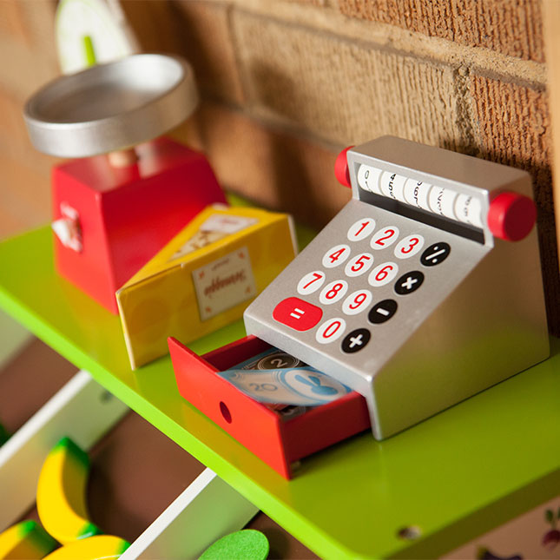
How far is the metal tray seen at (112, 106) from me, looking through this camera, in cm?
~80.8 cm.
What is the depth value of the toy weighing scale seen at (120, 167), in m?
~0.780 m.
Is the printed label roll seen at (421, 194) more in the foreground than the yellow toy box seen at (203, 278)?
Yes.
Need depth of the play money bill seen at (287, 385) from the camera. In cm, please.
~60.7 cm.
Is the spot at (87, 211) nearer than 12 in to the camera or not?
No.
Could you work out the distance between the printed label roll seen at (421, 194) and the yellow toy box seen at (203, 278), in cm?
~15.0 cm.
